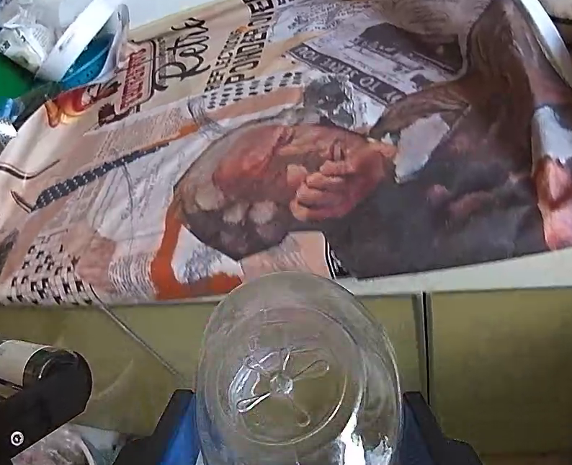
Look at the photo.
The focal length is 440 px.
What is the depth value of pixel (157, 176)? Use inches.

17.0

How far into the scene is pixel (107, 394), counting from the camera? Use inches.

28.6

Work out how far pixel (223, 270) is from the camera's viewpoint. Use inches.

12.8

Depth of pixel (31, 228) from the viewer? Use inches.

18.2

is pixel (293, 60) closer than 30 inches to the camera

yes

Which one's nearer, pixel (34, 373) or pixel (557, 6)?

pixel (34, 373)

